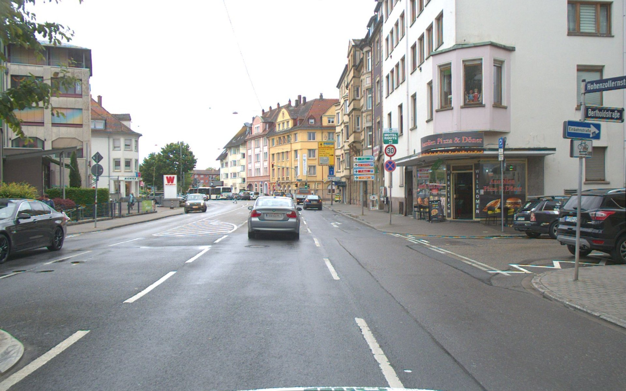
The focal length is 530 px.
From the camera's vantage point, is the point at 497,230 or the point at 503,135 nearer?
the point at 497,230

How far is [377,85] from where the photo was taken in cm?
4501

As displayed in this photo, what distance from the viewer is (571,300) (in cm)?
787

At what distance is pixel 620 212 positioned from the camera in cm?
1218

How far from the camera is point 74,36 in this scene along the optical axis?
503 cm

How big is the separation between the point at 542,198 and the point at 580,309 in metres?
13.5

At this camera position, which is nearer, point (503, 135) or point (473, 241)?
point (473, 241)

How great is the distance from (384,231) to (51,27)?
18.2 m

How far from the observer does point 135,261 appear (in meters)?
11.8

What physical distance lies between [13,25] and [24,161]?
34.3 meters

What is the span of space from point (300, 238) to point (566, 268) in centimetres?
845

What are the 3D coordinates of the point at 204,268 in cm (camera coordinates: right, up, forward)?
(-228, -146, 1057)

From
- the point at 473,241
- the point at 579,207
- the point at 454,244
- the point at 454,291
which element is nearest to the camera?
the point at 454,291

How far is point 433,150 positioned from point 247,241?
14.2 meters

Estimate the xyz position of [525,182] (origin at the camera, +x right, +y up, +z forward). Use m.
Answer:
(9.49, 0.44, 24.14)

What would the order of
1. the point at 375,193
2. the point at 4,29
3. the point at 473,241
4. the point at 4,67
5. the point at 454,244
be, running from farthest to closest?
the point at 375,193
the point at 473,241
the point at 454,244
the point at 4,67
the point at 4,29

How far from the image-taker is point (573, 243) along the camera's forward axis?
44.3ft

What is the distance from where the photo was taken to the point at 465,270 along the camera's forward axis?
1080cm

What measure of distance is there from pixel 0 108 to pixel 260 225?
12.0 metres

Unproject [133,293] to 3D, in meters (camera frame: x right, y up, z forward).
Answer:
(-2.83, -1.47, 8.04)

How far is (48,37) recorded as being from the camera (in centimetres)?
492

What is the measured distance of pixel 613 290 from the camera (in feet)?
27.9

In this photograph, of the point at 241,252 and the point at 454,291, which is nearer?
the point at 454,291
